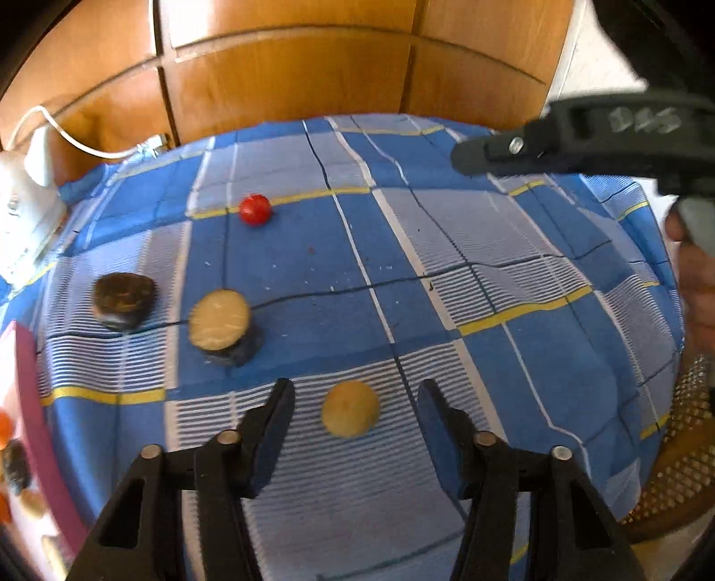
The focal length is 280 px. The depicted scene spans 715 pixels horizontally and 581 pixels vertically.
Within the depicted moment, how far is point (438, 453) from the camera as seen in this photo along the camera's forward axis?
0.269ft

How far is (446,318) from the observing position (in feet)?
0.554

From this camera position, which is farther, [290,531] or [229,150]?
[229,150]

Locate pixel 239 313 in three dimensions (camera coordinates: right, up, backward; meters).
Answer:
(-0.058, -0.001, -0.129)

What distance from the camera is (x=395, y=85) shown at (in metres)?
0.344

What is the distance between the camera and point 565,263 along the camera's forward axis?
21.2 centimetres

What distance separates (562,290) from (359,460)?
0.217 m

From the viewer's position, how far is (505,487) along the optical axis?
0.052m

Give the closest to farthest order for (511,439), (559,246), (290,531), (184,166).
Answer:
(290,531)
(511,439)
(559,246)
(184,166)

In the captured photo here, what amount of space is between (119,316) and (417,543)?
0.204 metres

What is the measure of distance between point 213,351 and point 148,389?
0.058 metres

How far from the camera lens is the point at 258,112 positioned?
0.325m

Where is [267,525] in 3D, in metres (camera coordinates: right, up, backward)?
(-0.041, -0.099, -0.094)

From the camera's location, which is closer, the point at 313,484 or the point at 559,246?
the point at 313,484

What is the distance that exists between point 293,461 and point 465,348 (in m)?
0.117

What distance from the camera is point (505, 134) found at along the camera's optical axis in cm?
8.3

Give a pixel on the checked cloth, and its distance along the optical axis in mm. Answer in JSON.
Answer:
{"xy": [514, 250], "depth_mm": 214}

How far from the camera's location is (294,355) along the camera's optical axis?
0.147 meters
